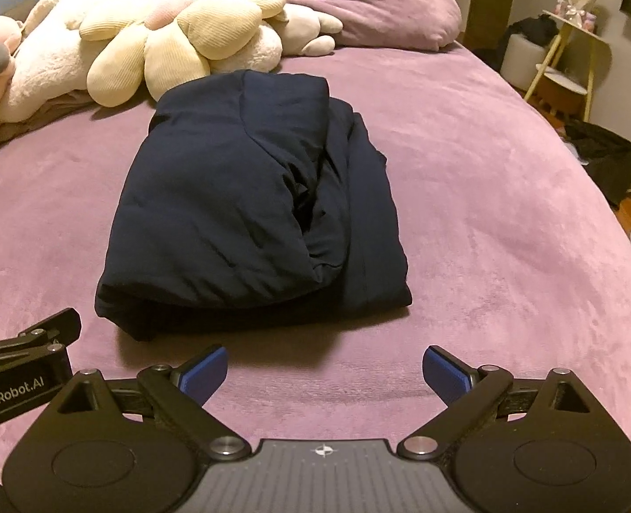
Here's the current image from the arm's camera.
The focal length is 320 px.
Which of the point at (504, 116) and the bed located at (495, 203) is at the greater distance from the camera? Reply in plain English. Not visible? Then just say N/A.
The point at (504, 116) is further away.
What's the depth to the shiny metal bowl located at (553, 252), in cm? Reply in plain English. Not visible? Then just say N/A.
N/A
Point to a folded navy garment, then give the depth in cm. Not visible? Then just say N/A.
(240, 203), 22.5cm
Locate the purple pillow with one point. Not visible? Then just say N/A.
(376, 13)
